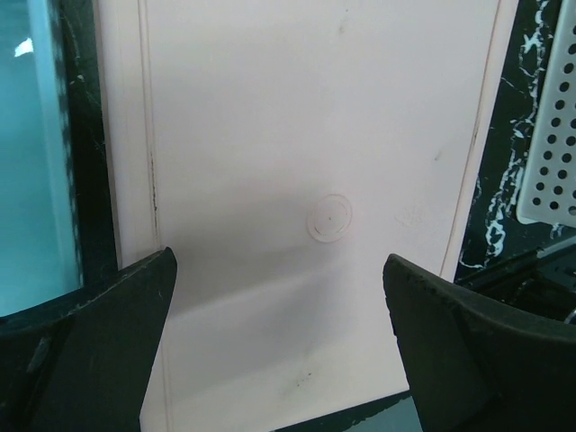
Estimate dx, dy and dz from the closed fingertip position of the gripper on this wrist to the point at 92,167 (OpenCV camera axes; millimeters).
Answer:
(-108, -48, 53)

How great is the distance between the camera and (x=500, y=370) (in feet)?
0.23

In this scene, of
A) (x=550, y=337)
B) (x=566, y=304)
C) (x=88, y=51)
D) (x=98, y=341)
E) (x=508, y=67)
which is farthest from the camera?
(x=566, y=304)

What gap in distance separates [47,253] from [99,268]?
0.03m

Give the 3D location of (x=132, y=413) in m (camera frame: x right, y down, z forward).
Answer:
(-0.047, 0.062, 0.110)

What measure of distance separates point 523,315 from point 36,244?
0.767 ft

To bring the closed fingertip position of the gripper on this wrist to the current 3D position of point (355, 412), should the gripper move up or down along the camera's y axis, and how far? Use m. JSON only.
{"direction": "down", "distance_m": 0.182}

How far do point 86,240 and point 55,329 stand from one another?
0.16 m

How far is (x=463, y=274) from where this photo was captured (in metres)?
0.35

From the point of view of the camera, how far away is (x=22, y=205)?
0.19 metres

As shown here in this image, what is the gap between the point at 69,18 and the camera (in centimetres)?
17.7

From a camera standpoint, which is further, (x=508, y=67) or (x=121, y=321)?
(x=508, y=67)

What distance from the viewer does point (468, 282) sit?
363mm

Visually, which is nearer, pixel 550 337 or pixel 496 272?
pixel 550 337

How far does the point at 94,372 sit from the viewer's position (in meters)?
0.09

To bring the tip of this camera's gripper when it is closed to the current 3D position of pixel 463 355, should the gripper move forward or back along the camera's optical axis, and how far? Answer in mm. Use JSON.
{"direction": "back", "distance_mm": 66}

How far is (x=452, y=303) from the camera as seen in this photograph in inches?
3.59

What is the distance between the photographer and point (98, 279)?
0.22m

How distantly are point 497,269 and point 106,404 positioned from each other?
0.40 m

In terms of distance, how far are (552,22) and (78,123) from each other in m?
0.37

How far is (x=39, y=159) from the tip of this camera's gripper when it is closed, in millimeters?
146

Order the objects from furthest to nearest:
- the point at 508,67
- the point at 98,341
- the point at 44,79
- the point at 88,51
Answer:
the point at 508,67 → the point at 88,51 → the point at 44,79 → the point at 98,341

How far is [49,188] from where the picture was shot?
19.7cm

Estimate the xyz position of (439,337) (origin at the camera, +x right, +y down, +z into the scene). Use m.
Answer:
(0.043, 0.033, 0.096)

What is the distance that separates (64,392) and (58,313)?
0.058ft

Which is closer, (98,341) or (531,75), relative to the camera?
(98,341)

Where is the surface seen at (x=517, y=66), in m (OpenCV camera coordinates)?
(0.201, -0.129, 0.295)
